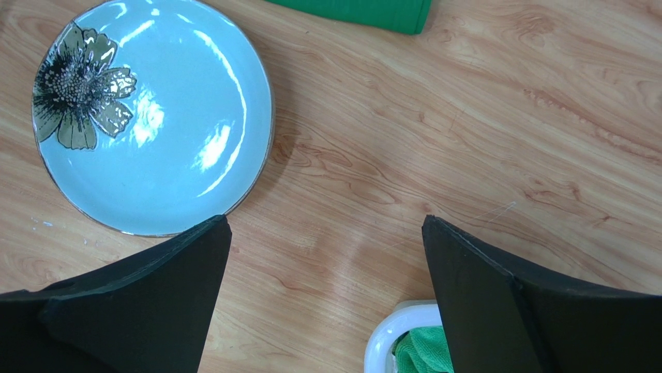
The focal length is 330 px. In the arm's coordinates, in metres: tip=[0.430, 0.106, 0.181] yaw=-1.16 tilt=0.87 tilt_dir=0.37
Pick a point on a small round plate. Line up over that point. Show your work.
Small round plate: pixel (152, 99)
Going straight down, the gripper lands at: (321, 201)
Offset right in the picture ≈ -0.144 m
Offset up in the picture ≈ 0.091 m
Picture right, in the arm's axes = (cos(yaw), sin(yaw)) = (cos(-1.16), sin(-1.16)) = (0.399, -0.917)
Picture up, in the arm's axes = (-sin(yaw), cos(yaw)) = (0.917, 0.399)
Move = offset right · picture right + offset up · picture up = -0.144 · (0.399, -0.917) + 0.091 · (0.917, 0.399) = (0.026, 0.168) m
New position = tip + move = (0.430, 0.106) + (0.026, 0.168) = (0.456, 0.274) m
Length of the move = √(0.026² + 0.168²) = 0.170 m
Already lined up (within 0.02 m)? 0.170 ≥ 0.02, so no
